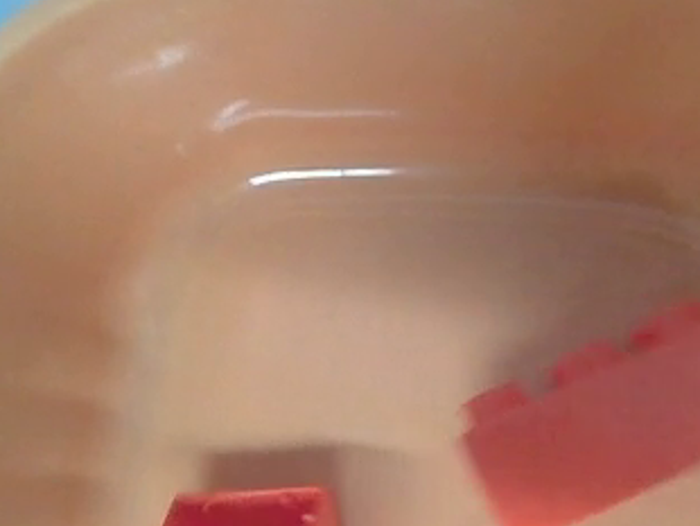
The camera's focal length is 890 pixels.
What's the spatial distance between the surface at column 283, row 303 and the surface at column 558, row 486? around 6.7 cm
What depth would a depth sensor at the camera report for the surface at column 283, row 303? around 18.3 cm
How far back from the lens is the surface at column 66, row 360? around 17.1 cm
Between the surface at column 558, row 486 and the surface at column 226, row 213, which is nearer the lens? the surface at column 558, row 486
Please report the distance between the lens and the surface at column 482, row 134. around 16.4 cm
Judging from the image, how far is the surface at column 256, row 274 from the surface at column 226, row 213? around 1.4 cm
Estimate the distance from the camera to the surface at column 351, row 362. around 17.8 cm
If I drew a straight line from the surface at column 66, row 360 to the surface at column 351, row 362, how long would it be? around 5.6 cm
